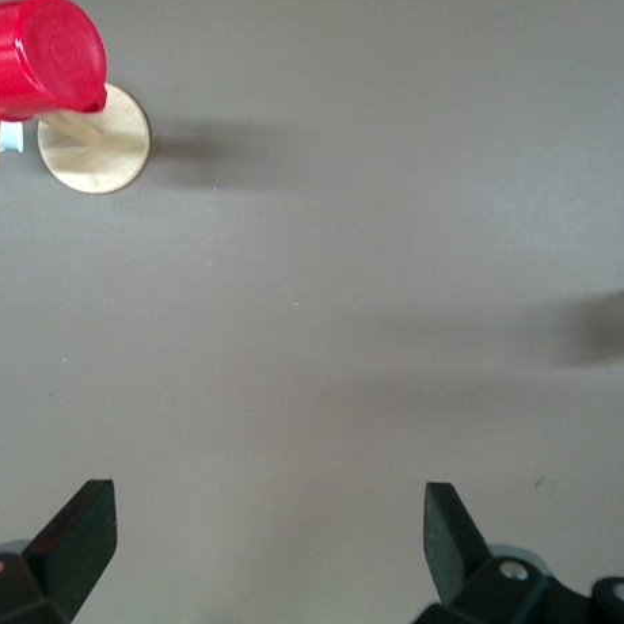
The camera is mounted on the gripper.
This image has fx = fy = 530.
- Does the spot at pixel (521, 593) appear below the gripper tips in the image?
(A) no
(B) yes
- B
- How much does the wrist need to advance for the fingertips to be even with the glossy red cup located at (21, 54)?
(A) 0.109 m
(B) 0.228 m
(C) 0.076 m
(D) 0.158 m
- D
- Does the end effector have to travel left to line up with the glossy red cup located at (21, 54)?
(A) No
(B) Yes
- B
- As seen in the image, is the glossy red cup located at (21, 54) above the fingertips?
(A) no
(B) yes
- B
